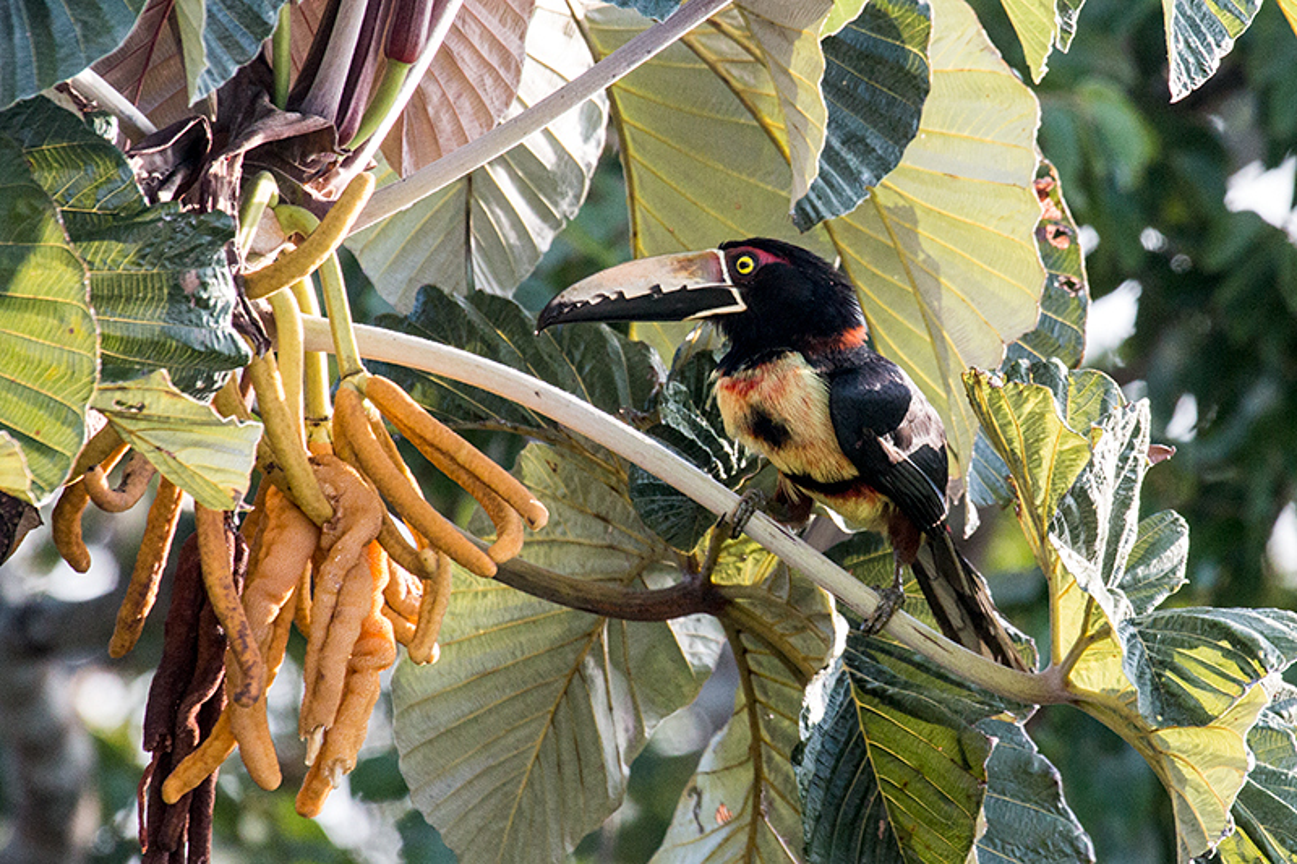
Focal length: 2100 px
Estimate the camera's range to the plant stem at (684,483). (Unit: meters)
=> 1.0
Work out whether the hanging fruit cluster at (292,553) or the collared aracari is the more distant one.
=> collared aracari
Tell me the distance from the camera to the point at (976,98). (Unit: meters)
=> 1.2
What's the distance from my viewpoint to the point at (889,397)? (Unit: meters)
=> 1.2
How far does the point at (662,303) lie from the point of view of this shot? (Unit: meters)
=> 1.2
